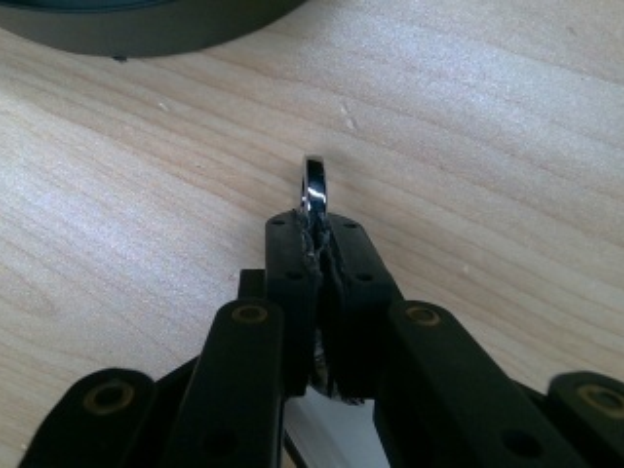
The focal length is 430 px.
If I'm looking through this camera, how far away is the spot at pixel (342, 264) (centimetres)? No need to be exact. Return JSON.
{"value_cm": 8}
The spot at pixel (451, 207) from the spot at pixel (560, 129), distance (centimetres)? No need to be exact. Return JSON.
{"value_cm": 3}
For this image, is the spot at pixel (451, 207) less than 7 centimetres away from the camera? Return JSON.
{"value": false}
